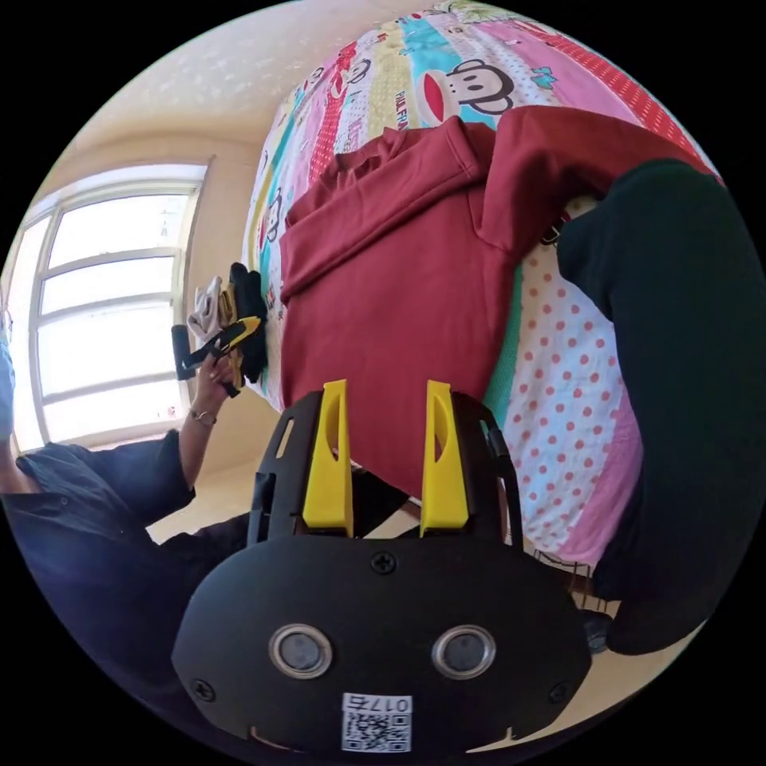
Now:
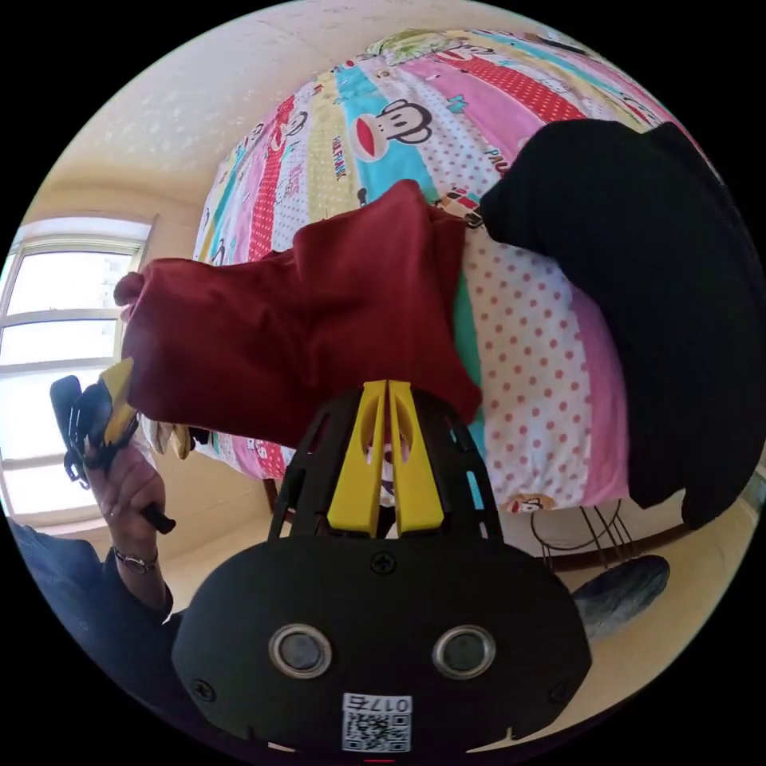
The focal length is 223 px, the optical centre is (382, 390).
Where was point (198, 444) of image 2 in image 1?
[248, 382]
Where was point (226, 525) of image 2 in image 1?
[264, 448]
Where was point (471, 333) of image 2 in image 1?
[511, 368]
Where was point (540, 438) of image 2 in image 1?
[538, 492]
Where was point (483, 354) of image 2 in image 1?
[515, 395]
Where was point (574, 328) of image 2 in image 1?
[617, 403]
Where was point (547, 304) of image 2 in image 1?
[601, 366]
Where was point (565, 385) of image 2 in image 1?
[582, 457]
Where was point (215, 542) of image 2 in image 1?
[251, 462]
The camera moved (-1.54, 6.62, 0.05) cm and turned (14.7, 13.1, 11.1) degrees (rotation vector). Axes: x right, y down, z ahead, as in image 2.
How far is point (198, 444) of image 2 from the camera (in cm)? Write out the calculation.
In image 1: (248, 382)
Lens distortion: too large to triangulate
Estimated depth ≈ 56.0 cm
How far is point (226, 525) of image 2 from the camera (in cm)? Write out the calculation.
In image 1: (264, 448)
Lens distortion: too large to triangulate
Estimated depth ≈ 105.9 cm
